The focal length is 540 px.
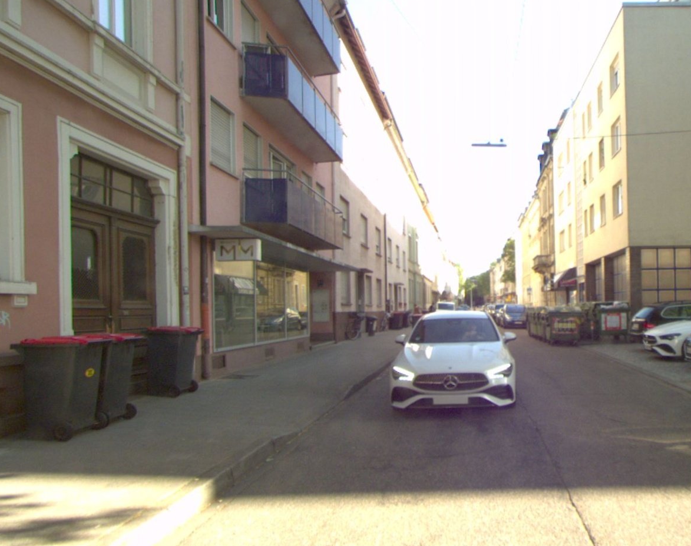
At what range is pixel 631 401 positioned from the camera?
8.06 metres

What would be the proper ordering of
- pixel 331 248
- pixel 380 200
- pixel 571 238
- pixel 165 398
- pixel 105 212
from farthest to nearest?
pixel 571 238, pixel 380 200, pixel 331 248, pixel 105 212, pixel 165 398

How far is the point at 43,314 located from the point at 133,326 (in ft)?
6.60

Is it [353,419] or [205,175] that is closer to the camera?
[353,419]

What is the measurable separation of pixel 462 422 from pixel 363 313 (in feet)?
48.7

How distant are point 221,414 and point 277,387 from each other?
233cm

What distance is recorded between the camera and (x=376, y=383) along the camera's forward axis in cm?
1185

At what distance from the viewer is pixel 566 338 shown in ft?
58.5

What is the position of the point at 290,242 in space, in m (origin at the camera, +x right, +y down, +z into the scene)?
(-1.24, -0.77, 14.97)

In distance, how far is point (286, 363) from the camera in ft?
47.4

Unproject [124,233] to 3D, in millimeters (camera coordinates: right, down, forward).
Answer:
(-3116, -549, 9203)

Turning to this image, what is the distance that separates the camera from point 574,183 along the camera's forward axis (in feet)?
105

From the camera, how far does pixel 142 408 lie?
28.7ft

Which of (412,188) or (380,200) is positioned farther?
(412,188)

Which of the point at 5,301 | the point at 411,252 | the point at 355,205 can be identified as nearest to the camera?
the point at 5,301

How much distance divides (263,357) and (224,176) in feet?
13.9

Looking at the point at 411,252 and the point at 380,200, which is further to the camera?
the point at 411,252

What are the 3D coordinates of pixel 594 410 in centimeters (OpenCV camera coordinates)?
(379, 209, 744)

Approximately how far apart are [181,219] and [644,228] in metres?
17.8

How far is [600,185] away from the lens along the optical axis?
2491 centimetres

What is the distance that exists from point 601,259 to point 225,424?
2296 centimetres

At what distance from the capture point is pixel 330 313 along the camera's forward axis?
19.7 metres

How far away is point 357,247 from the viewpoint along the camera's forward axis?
935 inches
